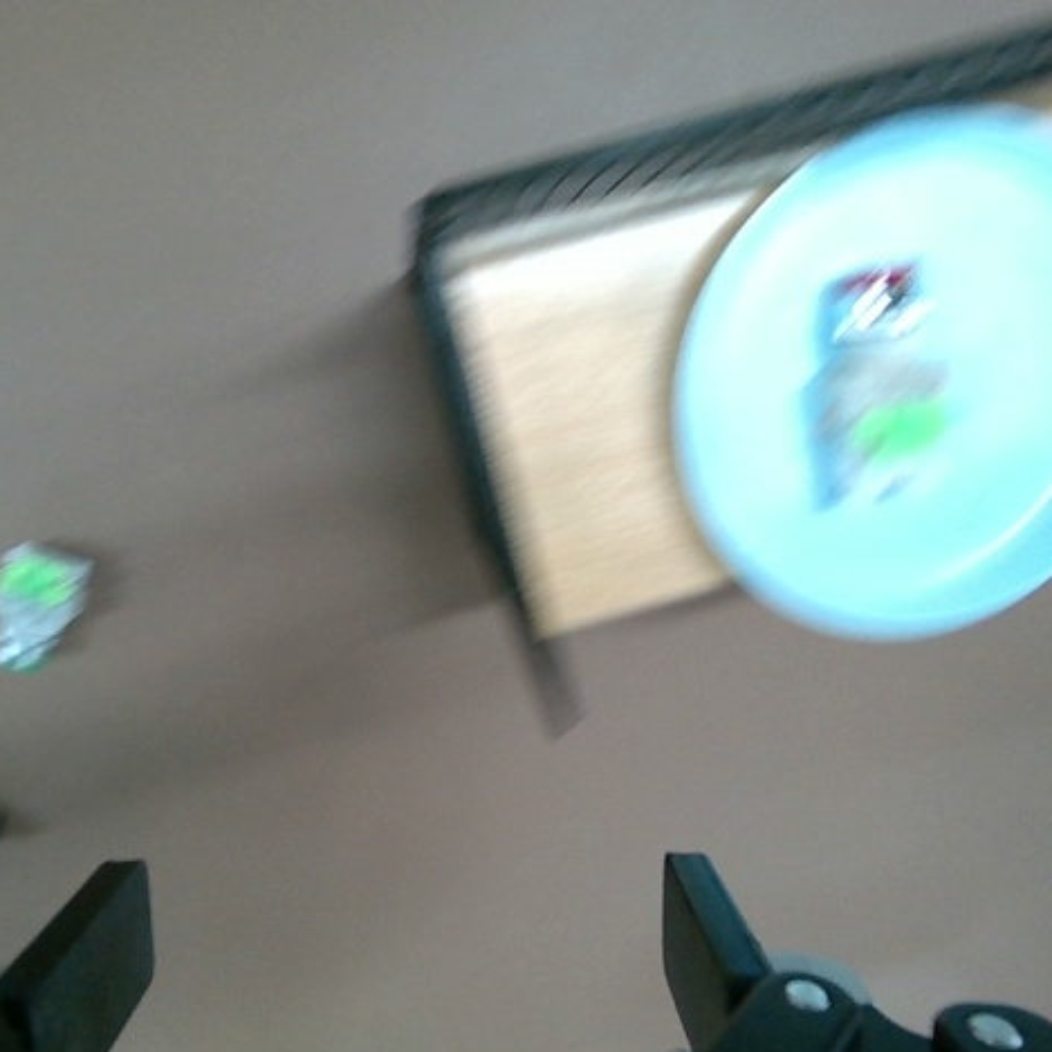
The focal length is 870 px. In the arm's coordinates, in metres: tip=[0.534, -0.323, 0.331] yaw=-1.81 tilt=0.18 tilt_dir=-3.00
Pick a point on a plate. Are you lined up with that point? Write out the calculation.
Plate: pixel (1035, 245)
Going straight down, the gripper lands at: (406, 509)
Offset right in the image ~ 0.236 m
Offset up in the image ~ 0.125 m
Image right, in the arm's axes = (cos(yaw), sin(yaw)) = (cos(-1.81), sin(-1.81)) = (-0.237, -0.972)
Image up, in the arm's axes = (-sin(yaw), cos(yaw)) = (0.972, -0.237)
Move = offset right * image right + offset up * image up = 0.236 * (-0.237, -0.972) + 0.125 * (0.972, -0.237) = (0.066, -0.259) m
Target = tip + move = (0.534, -0.323) + (0.066, -0.259) = (0.600, -0.582) m
Length of the move = sqrt(0.066**2 + (-0.259)**2) = 0.267 m
Lined up (within 0.02 m)? 0.267 >= 0.02, so no
